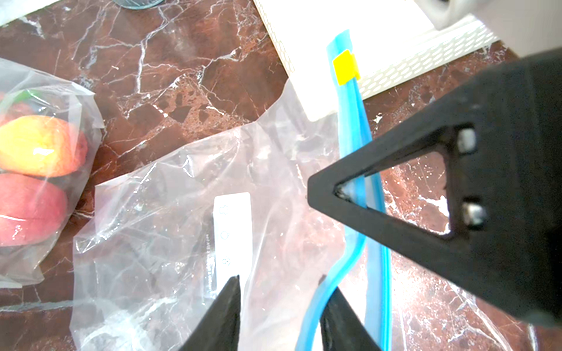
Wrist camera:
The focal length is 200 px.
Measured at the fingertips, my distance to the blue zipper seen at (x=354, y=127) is 8.2 cm.
